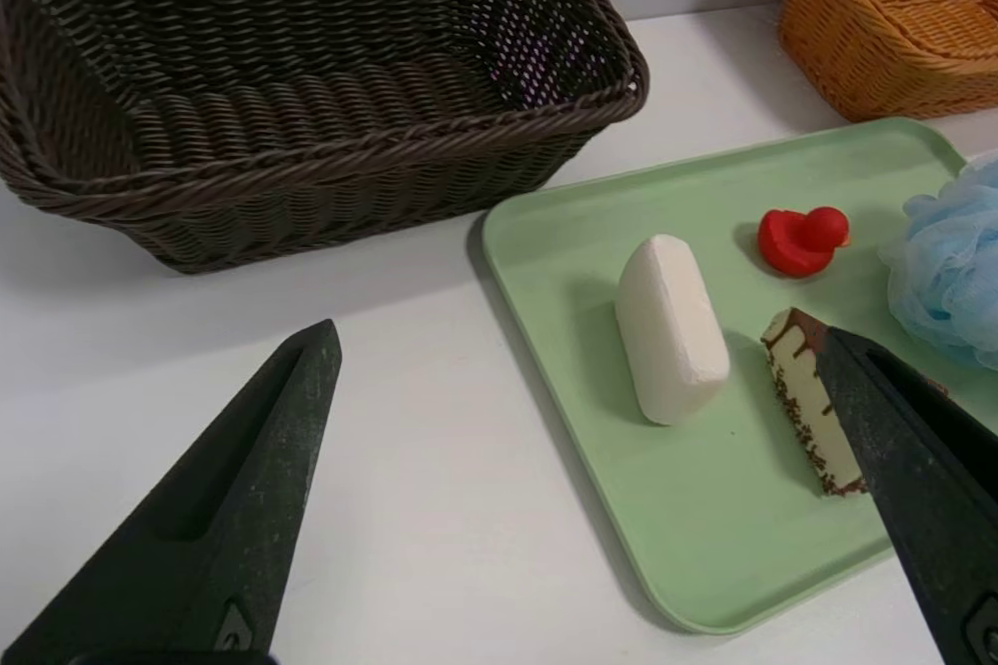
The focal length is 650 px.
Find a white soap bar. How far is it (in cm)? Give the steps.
Position in the image: (676, 351)
Opposite edges: (647, 240), (693, 413)
Apparent span = √((693 - 647)² + (413 - 240)²) = 179 px
Real span ≈ 9.0 cm
Depth = focal length × real span / apparent span = 650 × 9.0 / 179 = 32.7 cm
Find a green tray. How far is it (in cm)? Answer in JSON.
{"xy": [739, 541], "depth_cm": 32.1}
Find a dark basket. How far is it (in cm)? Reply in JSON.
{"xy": [249, 131], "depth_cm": 39.2}
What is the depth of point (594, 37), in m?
0.359
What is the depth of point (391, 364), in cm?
34.2
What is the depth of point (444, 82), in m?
0.443
